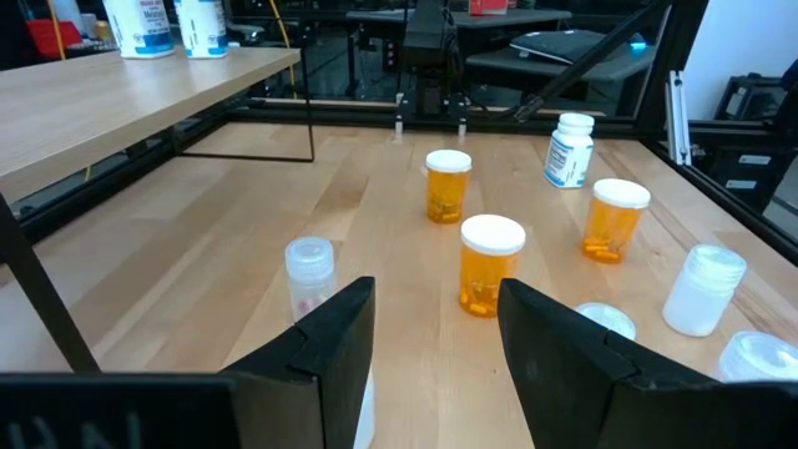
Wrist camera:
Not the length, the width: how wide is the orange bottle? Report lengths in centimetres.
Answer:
4.0 centimeters.
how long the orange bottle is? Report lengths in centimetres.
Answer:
7.6 centimeters.
